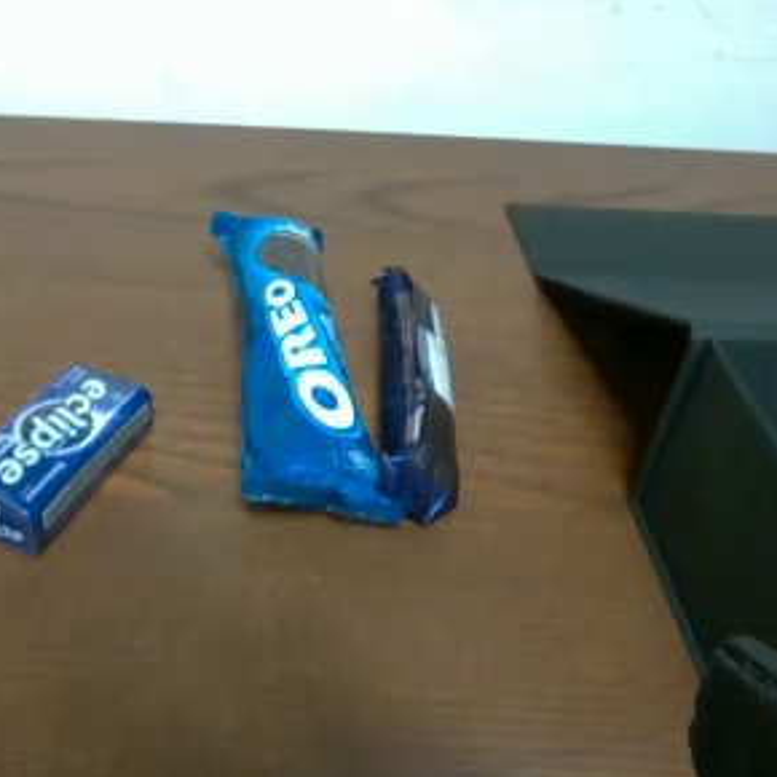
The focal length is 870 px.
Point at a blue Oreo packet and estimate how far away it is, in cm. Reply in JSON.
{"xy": [312, 462], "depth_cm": 30.1}
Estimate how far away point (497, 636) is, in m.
0.285
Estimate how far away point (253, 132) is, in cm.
59.3
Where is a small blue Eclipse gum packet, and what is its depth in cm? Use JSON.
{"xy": [20, 488], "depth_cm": 29.2}
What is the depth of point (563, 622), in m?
0.290
